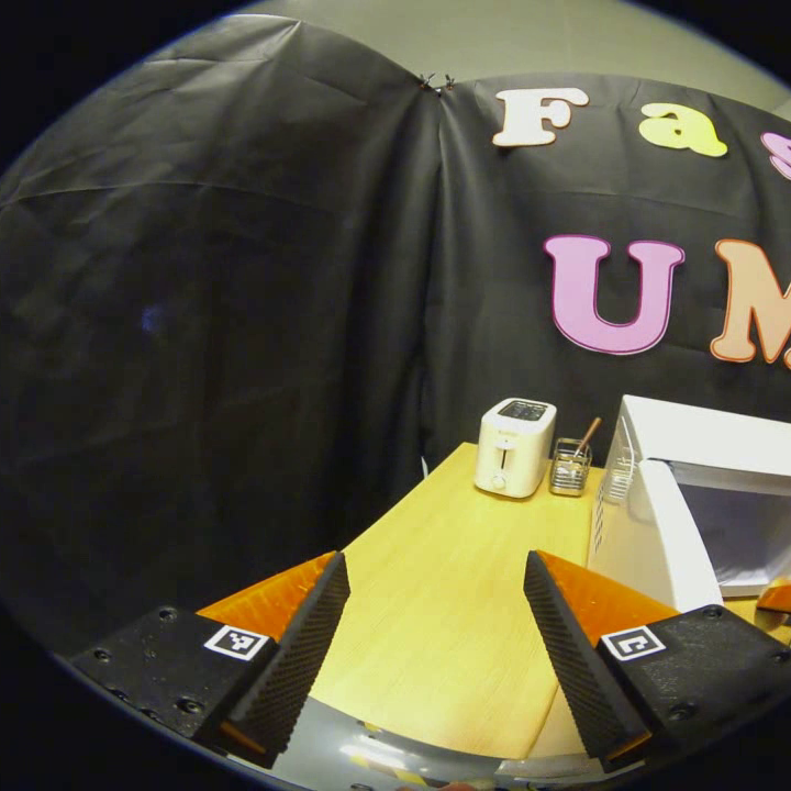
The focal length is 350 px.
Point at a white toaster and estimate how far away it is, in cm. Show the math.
Position in the image: (514, 446)
Endpoints: (479, 441), (548, 454)
Span in pixels = sqrt((548 - 479)**2 + (454 - 441)**2) = 70 px
Real span ~ 12.9 cm
Distance from the camera = focal length * real span / span in pixels = 350 * 12.9 / 70 = 64.5 cm
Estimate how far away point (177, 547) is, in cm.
37.0
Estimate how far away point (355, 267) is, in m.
0.632
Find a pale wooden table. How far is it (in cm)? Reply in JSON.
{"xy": [441, 593], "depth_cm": 38.8}
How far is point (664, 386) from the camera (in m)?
0.658
